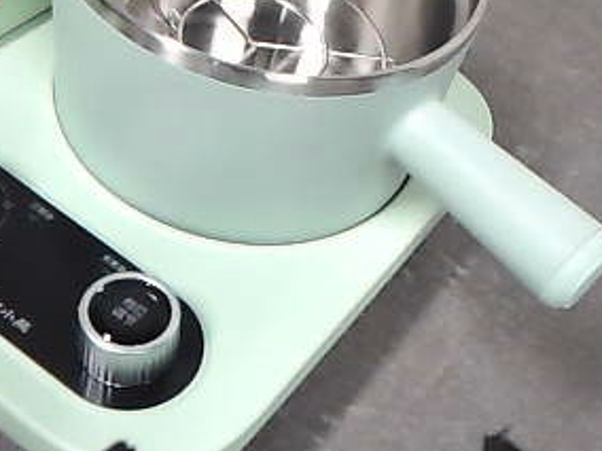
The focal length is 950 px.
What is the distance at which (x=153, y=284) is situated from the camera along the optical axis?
0.317 metres

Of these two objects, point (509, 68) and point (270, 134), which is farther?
point (509, 68)

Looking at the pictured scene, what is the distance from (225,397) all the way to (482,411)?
0.438 ft

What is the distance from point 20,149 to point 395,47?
0.155 metres

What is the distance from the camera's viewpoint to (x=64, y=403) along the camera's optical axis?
0.305 m

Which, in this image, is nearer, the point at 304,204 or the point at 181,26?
the point at 304,204

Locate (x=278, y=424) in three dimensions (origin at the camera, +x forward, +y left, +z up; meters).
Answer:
(0.380, 0.009, -0.080)

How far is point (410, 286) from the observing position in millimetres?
437

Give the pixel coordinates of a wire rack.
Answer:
[238,15]

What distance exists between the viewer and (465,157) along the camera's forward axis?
1.065ft

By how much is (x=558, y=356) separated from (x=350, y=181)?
0.490 ft

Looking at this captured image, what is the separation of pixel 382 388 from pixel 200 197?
12.0 cm

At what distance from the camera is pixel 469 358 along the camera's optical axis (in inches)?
16.49

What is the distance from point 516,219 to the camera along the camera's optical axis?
1.026 feet

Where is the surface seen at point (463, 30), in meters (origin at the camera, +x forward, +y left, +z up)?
(0.322, -0.054, 0.065)

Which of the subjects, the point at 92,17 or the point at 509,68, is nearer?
the point at 92,17

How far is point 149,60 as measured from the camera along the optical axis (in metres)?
0.302

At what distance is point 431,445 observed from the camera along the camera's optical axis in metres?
0.388
